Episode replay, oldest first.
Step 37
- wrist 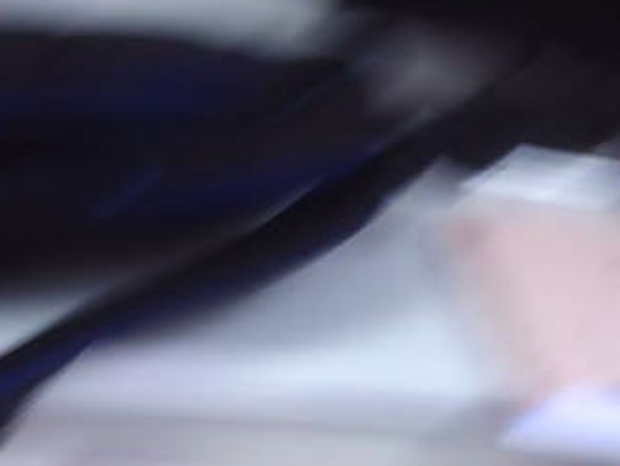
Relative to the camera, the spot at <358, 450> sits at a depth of 16.9in.
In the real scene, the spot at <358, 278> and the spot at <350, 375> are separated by 3.9in, point to point.
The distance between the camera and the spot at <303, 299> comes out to 18.4in.
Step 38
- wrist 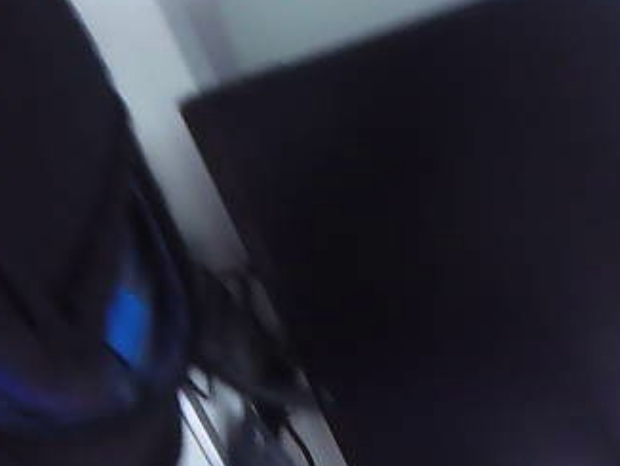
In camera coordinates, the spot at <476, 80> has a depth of 21.5in.
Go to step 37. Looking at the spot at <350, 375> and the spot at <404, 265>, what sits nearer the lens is the spot at <350, 375>.
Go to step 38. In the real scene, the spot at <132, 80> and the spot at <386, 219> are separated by 8.5in, point to point.
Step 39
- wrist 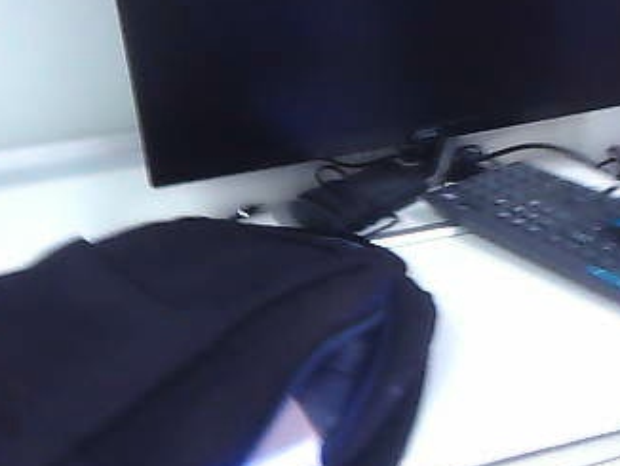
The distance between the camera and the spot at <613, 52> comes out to 33.3in.
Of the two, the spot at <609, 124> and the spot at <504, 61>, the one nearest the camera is the spot at <504, 61>.
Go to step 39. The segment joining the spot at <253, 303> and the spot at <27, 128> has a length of 16.0in.
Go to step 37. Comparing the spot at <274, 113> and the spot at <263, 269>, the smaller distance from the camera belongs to the spot at <263, 269>.
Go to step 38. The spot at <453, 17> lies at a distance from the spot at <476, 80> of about 1.7in.
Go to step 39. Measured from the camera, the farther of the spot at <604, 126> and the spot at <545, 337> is the spot at <604, 126>.
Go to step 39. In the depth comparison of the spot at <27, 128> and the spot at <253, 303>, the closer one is the spot at <253, 303>.
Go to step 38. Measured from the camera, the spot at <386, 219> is 23.7in away.
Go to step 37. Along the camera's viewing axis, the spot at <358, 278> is 19.8in out.
